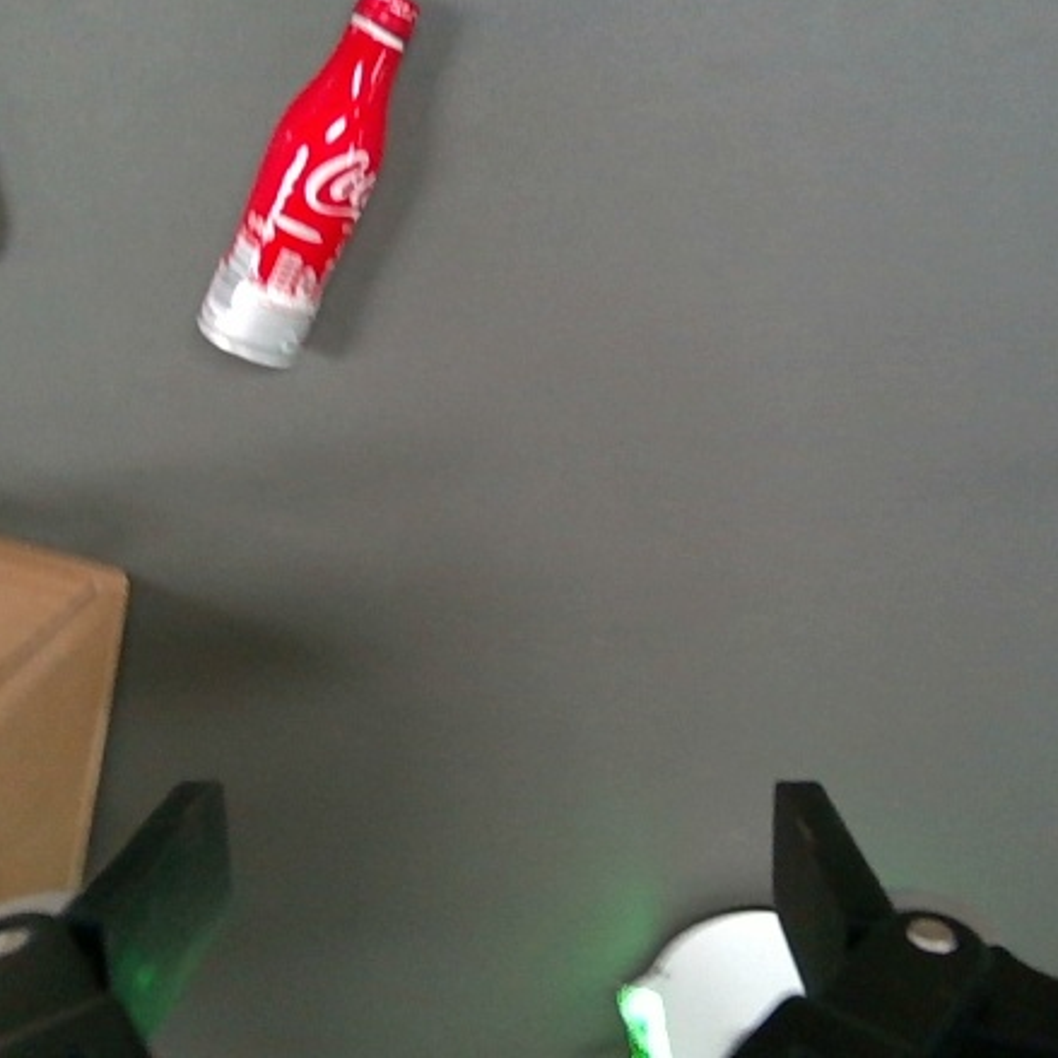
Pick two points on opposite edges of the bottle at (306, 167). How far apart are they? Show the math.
Physical size ≈ 4.9 cm
Edge pixels: (268, 151), (368, 194)
Apparent size = √((368 - 268)² + (194 - 151)²) = 109 px
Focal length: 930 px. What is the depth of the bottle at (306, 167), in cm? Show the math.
Depth = focal length × physical size / apparent size = 930 × 4.9 / 109 = 41.8 cm
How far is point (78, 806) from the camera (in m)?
0.570
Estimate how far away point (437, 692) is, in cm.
58.3
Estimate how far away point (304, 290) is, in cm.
45.9
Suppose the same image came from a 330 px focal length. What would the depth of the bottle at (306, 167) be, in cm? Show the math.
Depth = focal length × physical size / apparent size = 330 × 4.9 / 109 = 14.8 cm
